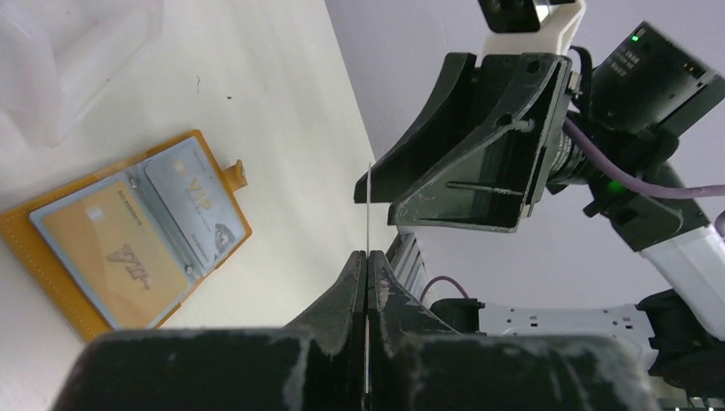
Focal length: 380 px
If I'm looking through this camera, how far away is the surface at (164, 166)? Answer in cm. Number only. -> 28.0
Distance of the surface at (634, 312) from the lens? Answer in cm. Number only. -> 44.6
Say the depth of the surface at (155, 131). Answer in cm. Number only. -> 29.1
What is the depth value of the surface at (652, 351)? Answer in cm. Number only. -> 41.2
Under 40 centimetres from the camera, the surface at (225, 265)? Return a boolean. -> true
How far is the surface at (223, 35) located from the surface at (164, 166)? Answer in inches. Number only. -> 7.0
